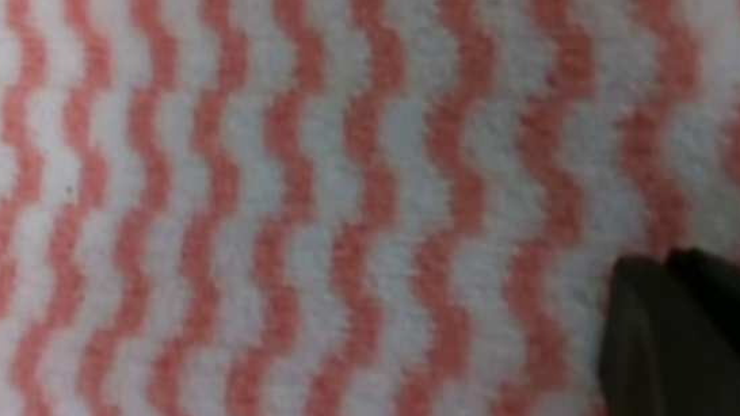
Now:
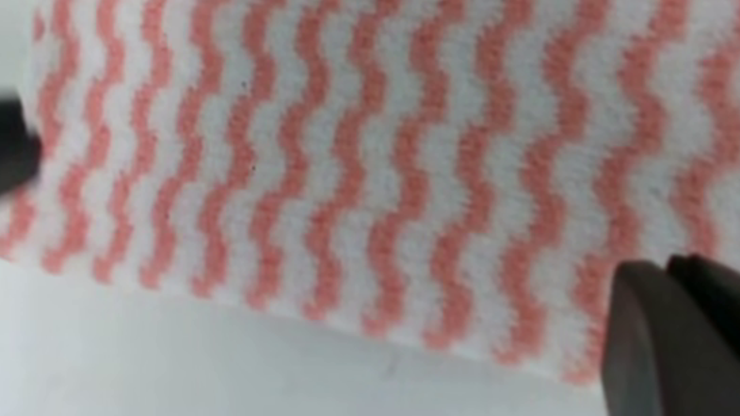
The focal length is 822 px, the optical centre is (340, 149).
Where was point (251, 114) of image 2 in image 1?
[78, 227]
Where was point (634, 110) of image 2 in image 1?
[542, 191]
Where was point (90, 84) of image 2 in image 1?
out of view
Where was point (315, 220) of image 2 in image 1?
[158, 364]
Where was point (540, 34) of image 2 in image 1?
[417, 102]
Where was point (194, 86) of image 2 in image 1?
[7, 195]
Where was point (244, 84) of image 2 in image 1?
[69, 189]
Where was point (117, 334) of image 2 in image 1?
out of view
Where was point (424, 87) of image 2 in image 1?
[285, 178]
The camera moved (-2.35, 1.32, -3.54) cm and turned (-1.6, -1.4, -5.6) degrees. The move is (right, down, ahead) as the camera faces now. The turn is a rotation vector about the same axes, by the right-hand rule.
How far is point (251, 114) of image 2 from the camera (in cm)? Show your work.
Match in image 1: (78, 227)
Lens distortion: small
Without the rotation = (78, 227) rotated by (1.6, 1.4, 5.6) degrees = (95, 179)
Shift in x = 95 − 251 = -156 px
Pixels from centre = 95 − 340 = -245 px
Depth = (focal length × move right − pixels from centre × move ahead) / shift = (822 × (-2.35) − (-245) × (-3.54)) / (-156) = (-1931.7 − 867.3) / (-156) = -2799 / (-156) = 17.9 cm
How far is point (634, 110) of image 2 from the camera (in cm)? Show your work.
Match in image 1: (542, 191)
Lens distortion: small
Without the rotation = (542, 191) rotated by (1.6, 1.4, 5.6) degrees = (559, 189)
Shift in y = 189 − 110 = 79 px
Pixels from centre = 189 − 149 = 40 px
Depth = (focal length × move down − pixels from centre × move ahead) / shift = (822 × 1.32 − 40 × (-3.54)) / 79 = (1085.04 − (-141.6)) / 79 = 1226.64 / 79 = 15.5 cm
